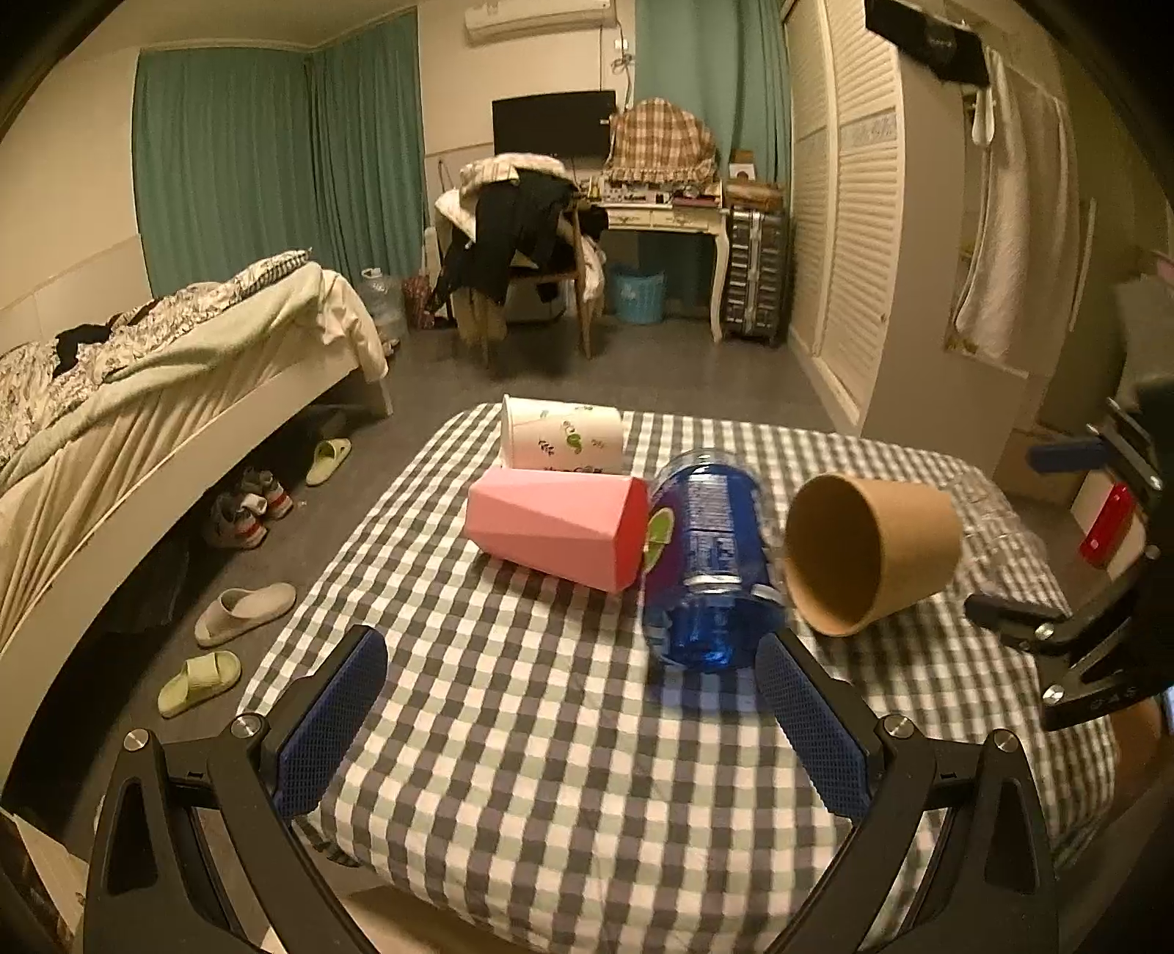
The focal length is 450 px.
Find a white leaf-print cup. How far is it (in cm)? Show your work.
Location: (562, 445)
Opposite edges: (501, 432), (623, 439)
Size in the image = √((623 − 501)² + (439 − 432)²) = 122 px
True size ≈ 8.5 cm
Distance from the camera = focal length × true size / size in the image = 450 × 8.5 / 122 = 31.4 cm
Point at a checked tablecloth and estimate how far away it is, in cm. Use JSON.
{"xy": [514, 734], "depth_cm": 18.5}
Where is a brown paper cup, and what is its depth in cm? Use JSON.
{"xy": [870, 562], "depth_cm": 23.1}
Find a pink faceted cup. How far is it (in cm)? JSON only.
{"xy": [555, 525], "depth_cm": 23.1}
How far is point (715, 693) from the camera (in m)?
0.200
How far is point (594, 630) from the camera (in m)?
0.235
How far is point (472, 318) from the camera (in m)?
1.879
